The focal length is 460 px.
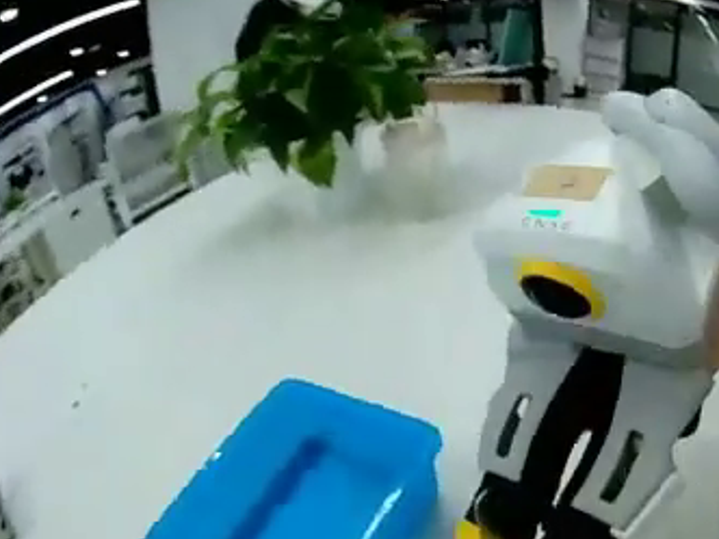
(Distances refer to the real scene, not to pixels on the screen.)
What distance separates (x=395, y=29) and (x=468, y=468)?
595 mm

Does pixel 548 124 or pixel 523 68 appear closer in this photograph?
pixel 548 124

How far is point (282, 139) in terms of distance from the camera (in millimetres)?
612

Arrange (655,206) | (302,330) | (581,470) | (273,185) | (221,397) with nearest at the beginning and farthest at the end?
(655,206), (581,470), (221,397), (302,330), (273,185)

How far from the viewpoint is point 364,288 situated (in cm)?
48.5

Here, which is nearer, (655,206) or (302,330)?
(655,206)

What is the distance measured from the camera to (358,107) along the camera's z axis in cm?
60.0

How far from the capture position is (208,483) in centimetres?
23.9

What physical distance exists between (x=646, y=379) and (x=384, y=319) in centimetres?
30.6

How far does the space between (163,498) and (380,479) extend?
173mm

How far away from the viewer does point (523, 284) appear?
128 millimetres

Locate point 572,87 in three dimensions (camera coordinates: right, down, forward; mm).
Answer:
(2150, -2221, 4568)

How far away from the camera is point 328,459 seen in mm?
287

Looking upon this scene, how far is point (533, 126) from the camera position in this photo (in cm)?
116.4

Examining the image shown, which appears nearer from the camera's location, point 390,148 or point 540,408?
point 540,408

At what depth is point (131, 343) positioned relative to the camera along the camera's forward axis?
1.691 ft

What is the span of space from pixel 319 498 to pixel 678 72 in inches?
206.72

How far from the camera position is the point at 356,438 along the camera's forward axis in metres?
0.27

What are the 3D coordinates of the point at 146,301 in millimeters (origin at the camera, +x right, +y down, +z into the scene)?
(-308, 22, 609)

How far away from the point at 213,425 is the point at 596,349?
0.30 m

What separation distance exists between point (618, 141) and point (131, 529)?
0.37 metres

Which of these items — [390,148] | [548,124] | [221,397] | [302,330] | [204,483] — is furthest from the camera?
[548,124]

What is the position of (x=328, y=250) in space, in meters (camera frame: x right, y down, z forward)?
(-0.041, -0.026, 0.594)
